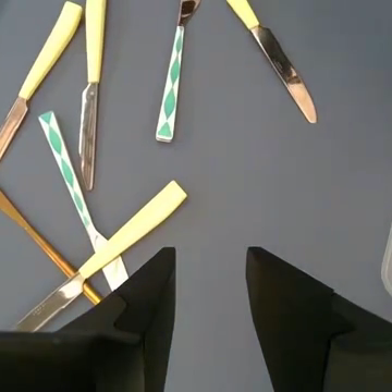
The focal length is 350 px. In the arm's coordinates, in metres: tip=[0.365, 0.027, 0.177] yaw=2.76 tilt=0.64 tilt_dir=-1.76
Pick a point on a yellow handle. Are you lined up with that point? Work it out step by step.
Yellow handle: at (136, 226)
Going straight down, the gripper lands at: (221, 284)
Gap right in the picture ≈ -0.069 m
Gap up in the picture ≈ 0.047 m
Picture right, in the arm's axes = (cos(yaw), sin(yaw)) = (cos(2.76), sin(2.76)) = (-0.928, 0.372)
Picture up, in the arm's axes = (-sin(yaw), cos(yaw)) = (-0.372, -0.928)
Move = gap right * picture right + gap up * picture up = -0.069 * (-0.928, 0.372) + 0.047 * (-0.372, -0.928) = (0.047, -0.069) m
New position = tip + move = (0.365, 0.027) + (0.047, -0.069) = (0.412, -0.042) m
Distance to move = sqrt(0.047^2 + (-0.069)^2) = 0.083 m
Lined up (within 0.02 m)? 0.083 >= 0.02, so no
